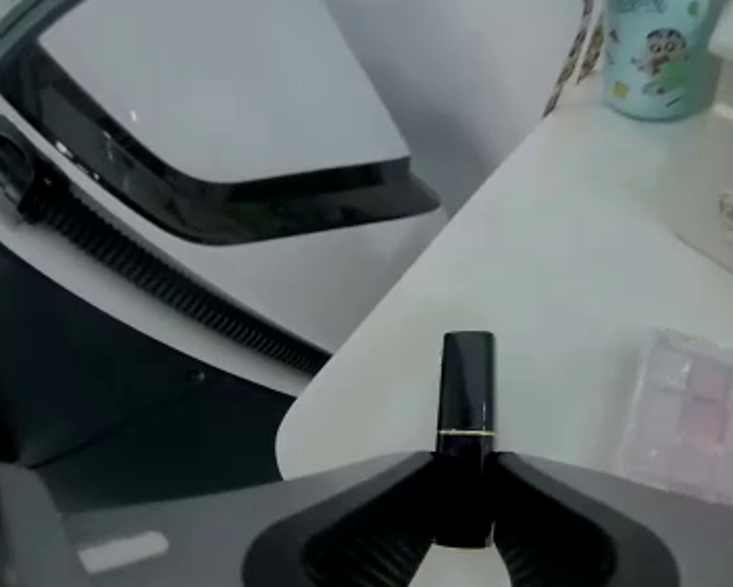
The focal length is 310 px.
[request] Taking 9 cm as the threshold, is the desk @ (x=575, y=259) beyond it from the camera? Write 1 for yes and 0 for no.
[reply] 1
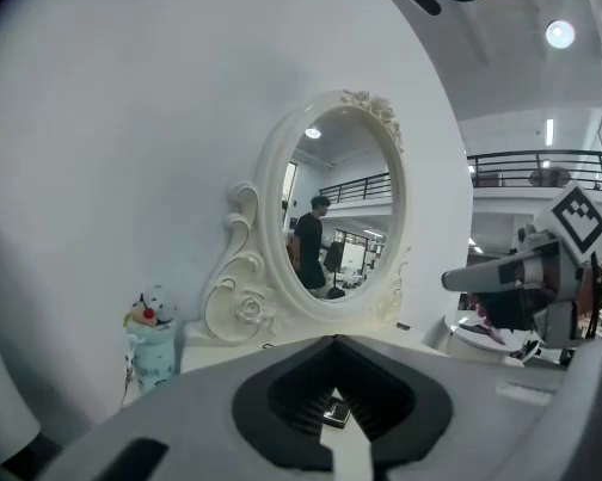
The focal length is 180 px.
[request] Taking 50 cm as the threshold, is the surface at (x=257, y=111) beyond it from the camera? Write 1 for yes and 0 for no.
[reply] 0
